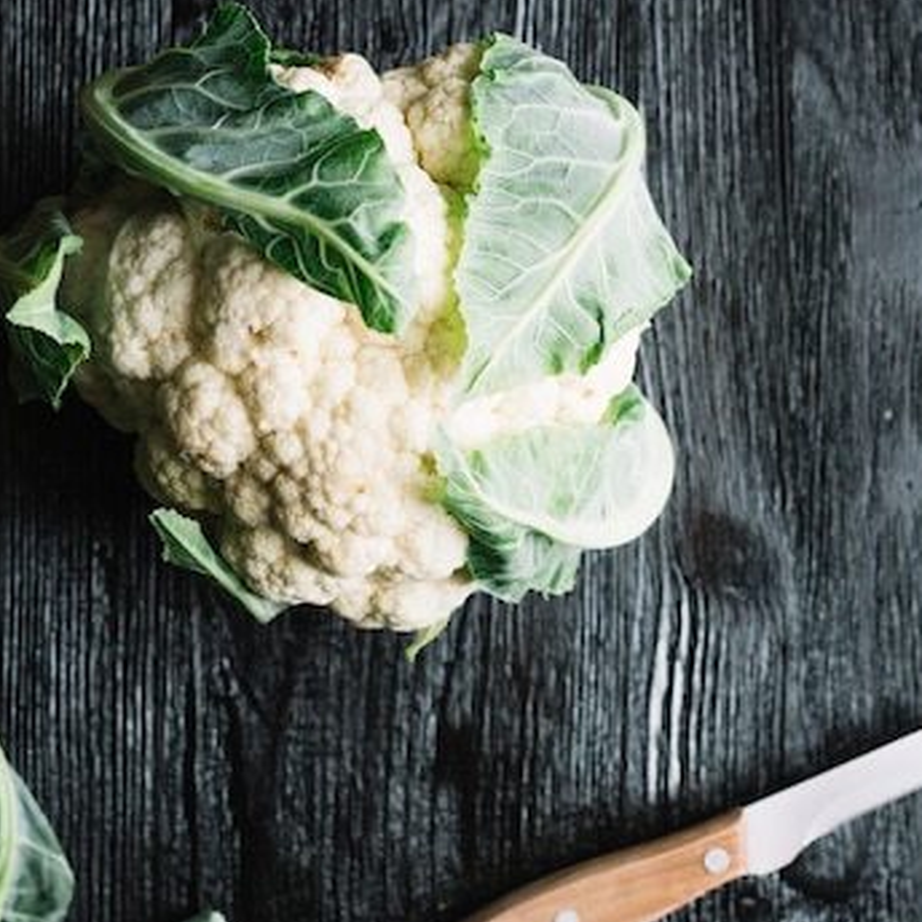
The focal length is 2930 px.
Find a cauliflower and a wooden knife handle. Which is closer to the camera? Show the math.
Cauliflower: pixel (344, 357), depth ≈ 73.0 cm
Wooden knife handle: pixel (566, 917), depth ≈ 80.9 cm
Compare the depths: 73.0 < 80.9
Answer: cauliflower
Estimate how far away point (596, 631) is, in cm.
82.5
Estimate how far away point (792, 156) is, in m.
0.829
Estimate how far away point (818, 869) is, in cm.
82.7
